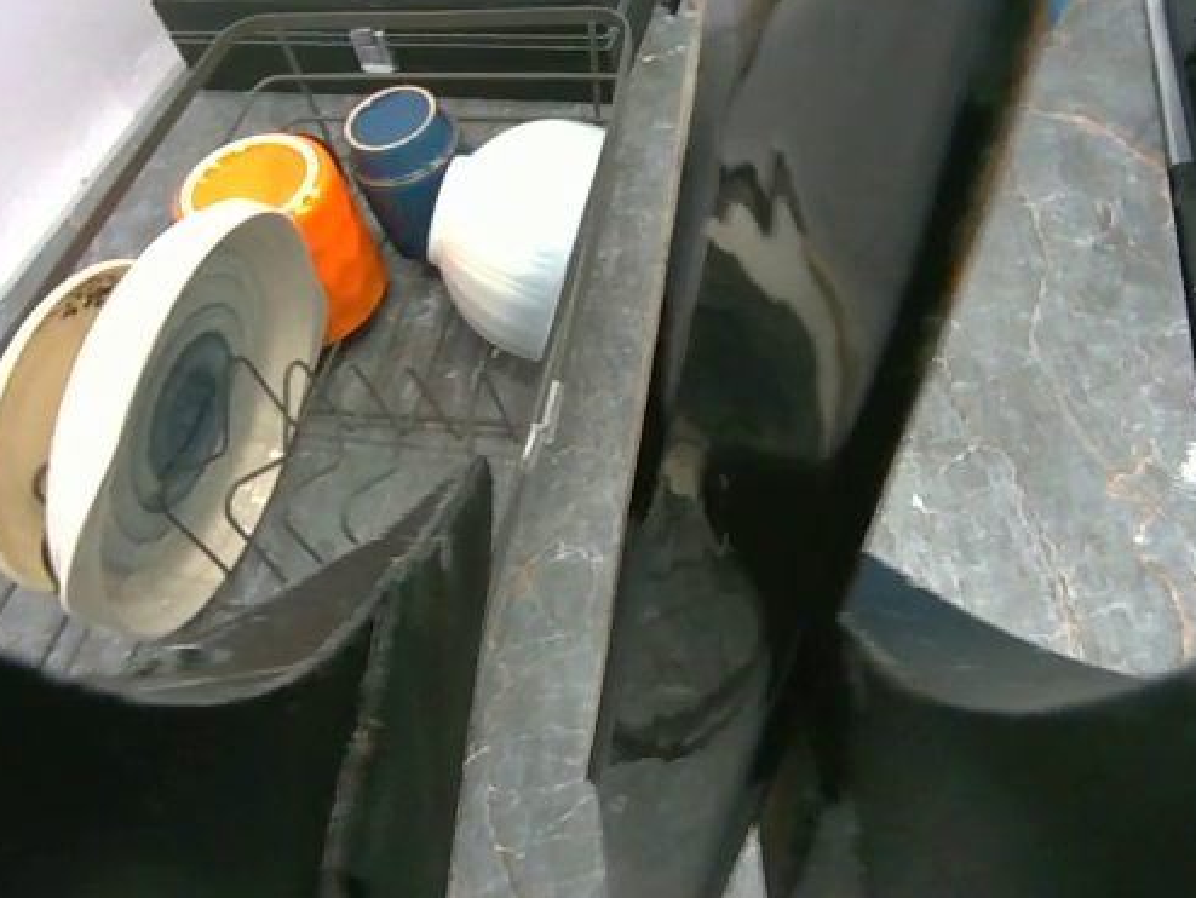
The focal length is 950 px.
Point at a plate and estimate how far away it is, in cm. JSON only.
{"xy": [207, 327], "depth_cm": 39.8}
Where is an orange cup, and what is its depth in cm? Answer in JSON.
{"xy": [282, 170], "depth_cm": 47.9}
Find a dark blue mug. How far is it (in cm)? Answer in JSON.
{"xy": [400, 139], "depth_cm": 48.6}
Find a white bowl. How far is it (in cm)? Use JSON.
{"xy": [514, 199], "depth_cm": 41.9}
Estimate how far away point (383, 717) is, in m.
0.074
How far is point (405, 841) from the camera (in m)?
0.082
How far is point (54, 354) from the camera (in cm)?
39.8
